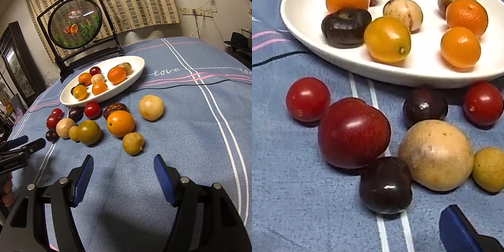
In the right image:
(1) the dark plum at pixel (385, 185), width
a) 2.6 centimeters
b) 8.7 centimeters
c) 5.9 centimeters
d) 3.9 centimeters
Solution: a
